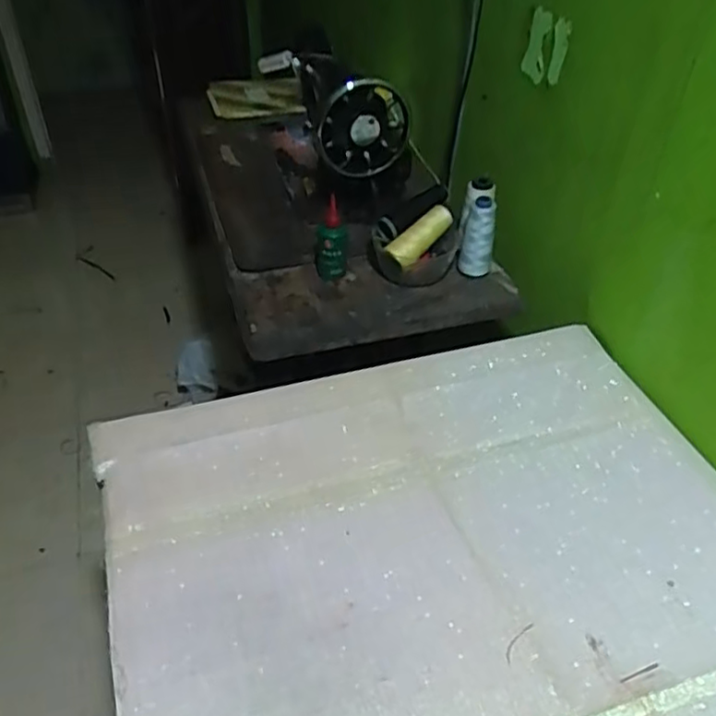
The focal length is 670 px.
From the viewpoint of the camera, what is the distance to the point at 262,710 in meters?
0.518

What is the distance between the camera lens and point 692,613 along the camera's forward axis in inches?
22.67

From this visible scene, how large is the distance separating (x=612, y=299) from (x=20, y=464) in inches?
55.44

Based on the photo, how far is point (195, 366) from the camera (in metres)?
1.714

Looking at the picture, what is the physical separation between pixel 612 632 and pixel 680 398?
268 mm

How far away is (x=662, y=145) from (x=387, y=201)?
45.6 centimetres

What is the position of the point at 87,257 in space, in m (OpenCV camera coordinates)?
(-0.876, -0.324, 2.173)

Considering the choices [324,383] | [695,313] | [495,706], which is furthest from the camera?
[324,383]

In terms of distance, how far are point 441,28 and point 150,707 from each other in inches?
40.91

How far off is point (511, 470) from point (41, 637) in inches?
40.80

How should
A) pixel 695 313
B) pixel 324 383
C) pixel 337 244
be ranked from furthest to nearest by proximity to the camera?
1. pixel 337 244
2. pixel 324 383
3. pixel 695 313

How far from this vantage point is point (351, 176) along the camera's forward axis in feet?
3.120

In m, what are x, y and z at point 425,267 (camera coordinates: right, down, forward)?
(0.092, -0.123, 0.912)

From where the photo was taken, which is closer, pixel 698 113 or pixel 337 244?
pixel 698 113

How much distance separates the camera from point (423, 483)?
0.679 metres

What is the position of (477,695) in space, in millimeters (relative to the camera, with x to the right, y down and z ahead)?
(93, 262, 523)

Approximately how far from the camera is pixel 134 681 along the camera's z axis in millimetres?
526

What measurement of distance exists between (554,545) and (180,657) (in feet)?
1.127

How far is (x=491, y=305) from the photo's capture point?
0.897m

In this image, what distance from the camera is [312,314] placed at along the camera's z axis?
2.904 feet

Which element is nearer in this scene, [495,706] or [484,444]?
[495,706]

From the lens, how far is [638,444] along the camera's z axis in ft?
2.330

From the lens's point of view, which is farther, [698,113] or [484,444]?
[484,444]
